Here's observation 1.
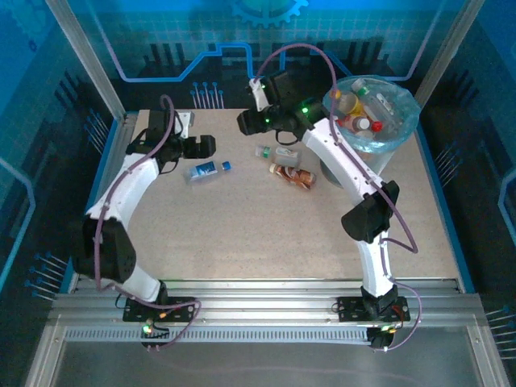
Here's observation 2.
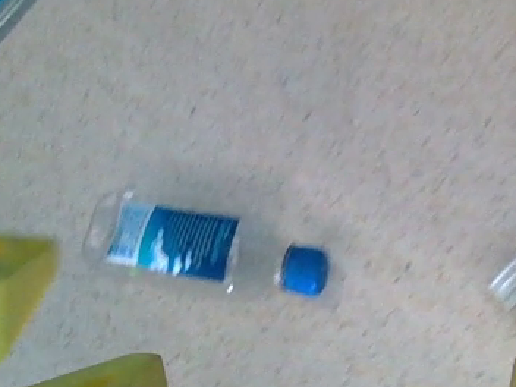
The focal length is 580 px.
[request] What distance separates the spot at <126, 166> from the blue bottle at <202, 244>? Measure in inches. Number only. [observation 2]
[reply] 5.4
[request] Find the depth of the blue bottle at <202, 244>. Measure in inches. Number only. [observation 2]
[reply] 14.3
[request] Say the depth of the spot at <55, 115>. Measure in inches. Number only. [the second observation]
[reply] 20.1
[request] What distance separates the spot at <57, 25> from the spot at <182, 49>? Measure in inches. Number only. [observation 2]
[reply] 5.3
